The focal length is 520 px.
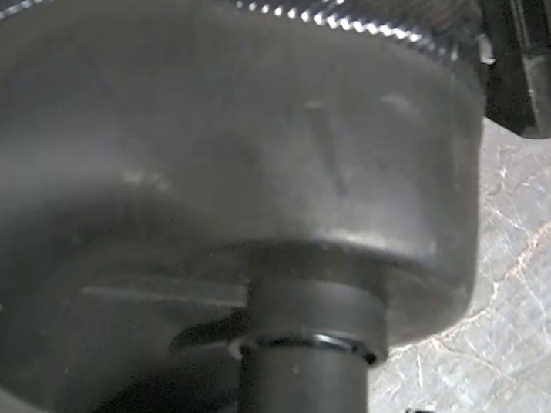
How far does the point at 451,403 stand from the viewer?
272 mm

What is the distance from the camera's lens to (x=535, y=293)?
30.2 cm

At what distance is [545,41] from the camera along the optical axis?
0.388 ft

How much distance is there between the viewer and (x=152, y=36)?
0.196 ft

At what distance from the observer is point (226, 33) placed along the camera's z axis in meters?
0.061

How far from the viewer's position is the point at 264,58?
0.202 feet

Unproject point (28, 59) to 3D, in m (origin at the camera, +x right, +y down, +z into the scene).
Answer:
(-0.028, -0.016, 0.058)

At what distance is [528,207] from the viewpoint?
323 millimetres

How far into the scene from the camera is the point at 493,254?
308 mm

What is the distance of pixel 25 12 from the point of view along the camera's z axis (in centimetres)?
5.8
